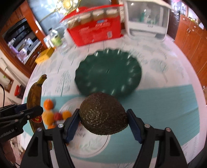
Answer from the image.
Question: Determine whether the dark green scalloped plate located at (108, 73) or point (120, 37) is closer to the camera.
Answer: The dark green scalloped plate located at (108, 73)

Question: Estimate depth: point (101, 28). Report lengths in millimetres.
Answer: About 315 millimetres

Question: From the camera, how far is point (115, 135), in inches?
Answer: About 7.5 inches

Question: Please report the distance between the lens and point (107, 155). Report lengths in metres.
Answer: About 0.165 metres

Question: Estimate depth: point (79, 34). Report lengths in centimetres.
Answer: About 33.2 centimetres

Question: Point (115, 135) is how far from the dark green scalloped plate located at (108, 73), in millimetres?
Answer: About 204 millimetres

